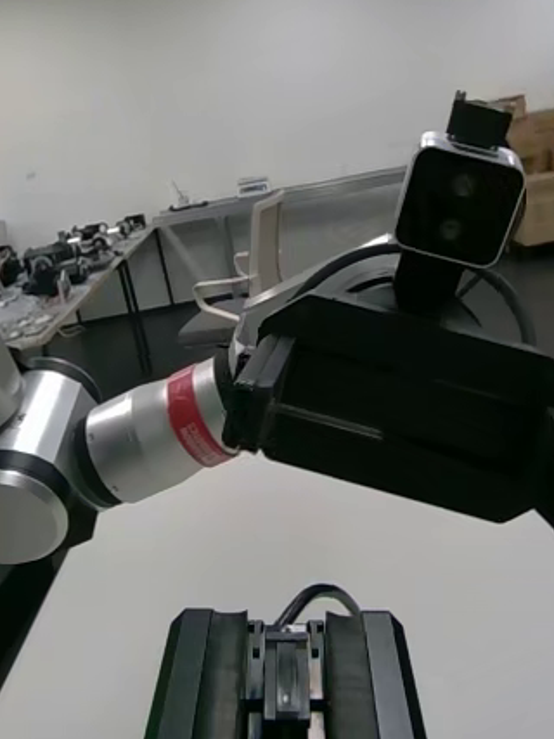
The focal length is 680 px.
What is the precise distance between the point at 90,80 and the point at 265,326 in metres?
4.82

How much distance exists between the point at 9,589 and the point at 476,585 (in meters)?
1.60

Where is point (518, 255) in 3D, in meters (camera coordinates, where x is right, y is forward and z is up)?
(1.865, 5.145, 0.884)

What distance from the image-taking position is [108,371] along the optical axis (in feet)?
13.72

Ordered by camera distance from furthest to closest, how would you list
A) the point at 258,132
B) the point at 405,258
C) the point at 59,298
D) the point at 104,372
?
1. the point at 258,132
2. the point at 104,372
3. the point at 59,298
4. the point at 405,258

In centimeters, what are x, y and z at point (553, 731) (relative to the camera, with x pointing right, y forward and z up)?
(22.2, 56.6, -28.9)

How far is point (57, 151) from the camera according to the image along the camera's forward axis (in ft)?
15.17

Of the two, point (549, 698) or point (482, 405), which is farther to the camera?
point (549, 698)

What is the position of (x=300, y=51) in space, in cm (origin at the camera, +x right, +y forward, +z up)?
(15.7, 441.4, 215.9)

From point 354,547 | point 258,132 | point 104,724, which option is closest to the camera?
point 104,724

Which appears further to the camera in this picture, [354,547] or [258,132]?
[258,132]

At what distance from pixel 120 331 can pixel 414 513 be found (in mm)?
4222

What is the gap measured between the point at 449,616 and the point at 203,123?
172.44 inches

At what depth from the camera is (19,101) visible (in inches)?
177.51

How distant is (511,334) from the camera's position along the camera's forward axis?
3.64 meters

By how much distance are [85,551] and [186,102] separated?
13.564 feet

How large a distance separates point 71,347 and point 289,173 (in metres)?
1.95

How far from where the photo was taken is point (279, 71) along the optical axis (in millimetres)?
4458

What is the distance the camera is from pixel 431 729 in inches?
23.27

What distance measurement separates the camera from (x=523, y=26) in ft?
14.32

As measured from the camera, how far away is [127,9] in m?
4.33

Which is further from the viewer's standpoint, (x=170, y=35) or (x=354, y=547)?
(x=170, y=35)

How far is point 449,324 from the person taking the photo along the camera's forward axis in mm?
261
